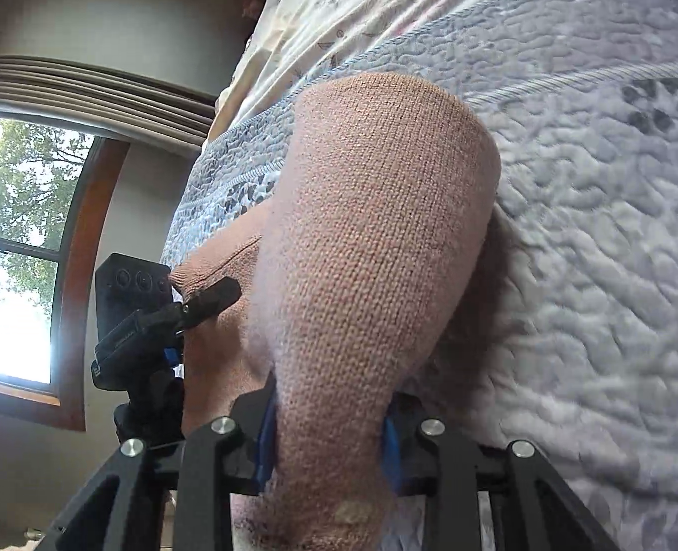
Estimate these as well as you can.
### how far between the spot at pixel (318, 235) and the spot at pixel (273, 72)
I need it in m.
Roughly 0.708 m in a straight line.

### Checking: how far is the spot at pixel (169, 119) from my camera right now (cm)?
110.3 cm.

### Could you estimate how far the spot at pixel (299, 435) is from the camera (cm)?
8.2 cm or so.

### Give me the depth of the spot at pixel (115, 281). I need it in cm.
Around 20.5 cm.

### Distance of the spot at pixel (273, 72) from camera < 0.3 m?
no

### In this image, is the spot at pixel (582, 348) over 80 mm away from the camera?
yes

